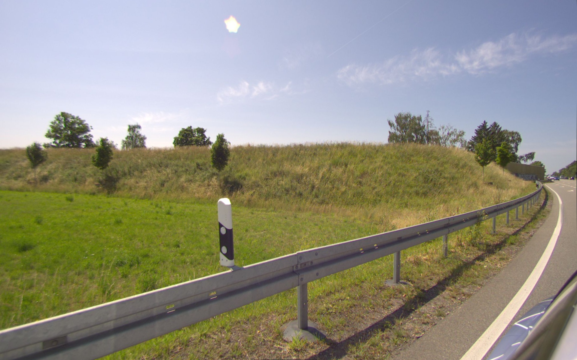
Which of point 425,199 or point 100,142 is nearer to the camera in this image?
point 425,199

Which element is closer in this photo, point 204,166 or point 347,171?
point 347,171

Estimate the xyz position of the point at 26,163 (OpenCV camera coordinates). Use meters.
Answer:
(-39.35, -1.88, 45.43)

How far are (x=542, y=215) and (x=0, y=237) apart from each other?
74.4 ft

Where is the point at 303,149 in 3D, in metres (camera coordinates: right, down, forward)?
(2.22, -3.18, 36.13)

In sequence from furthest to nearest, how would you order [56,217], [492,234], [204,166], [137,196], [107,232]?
[204,166]
[137,196]
[56,217]
[107,232]
[492,234]

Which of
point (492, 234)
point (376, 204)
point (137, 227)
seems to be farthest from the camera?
point (376, 204)

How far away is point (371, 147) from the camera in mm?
35500

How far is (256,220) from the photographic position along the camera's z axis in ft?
68.5

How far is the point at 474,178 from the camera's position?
113ft

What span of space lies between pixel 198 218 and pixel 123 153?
29407 millimetres

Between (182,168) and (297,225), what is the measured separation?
22.7m

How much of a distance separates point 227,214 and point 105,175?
877 inches

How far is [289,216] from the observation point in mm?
23789

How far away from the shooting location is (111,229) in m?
16.4

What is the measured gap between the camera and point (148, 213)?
22.6 m

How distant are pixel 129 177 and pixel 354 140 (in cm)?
2787

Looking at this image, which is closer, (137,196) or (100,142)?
(137,196)

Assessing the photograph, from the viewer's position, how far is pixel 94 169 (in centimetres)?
4015

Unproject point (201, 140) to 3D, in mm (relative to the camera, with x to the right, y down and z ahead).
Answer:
(-17144, -7100, 61388)

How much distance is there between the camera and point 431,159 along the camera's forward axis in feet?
114

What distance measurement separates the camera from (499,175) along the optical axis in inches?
1521

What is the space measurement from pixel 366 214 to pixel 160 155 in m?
29.6
